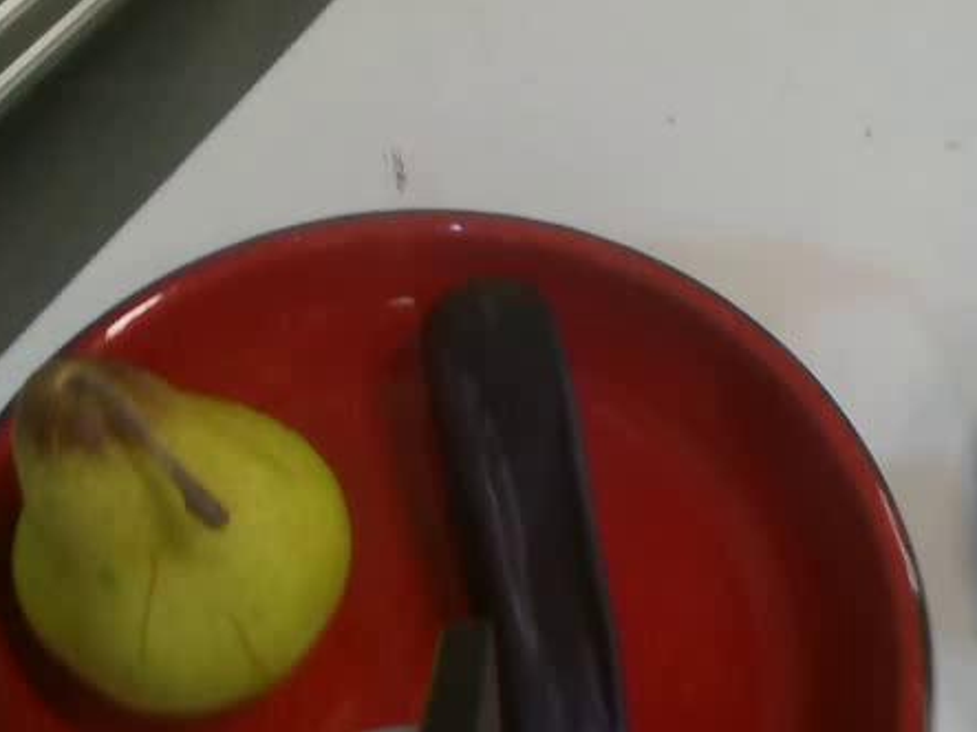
The vector from the eggplant @ (528, 530) to the red plate @ (761, 486) has a length of 7 cm.
In the depth comparison of the pear and the red plate, the closer one is the pear.
From the image, the width of the pear is estimated at 7 cm.
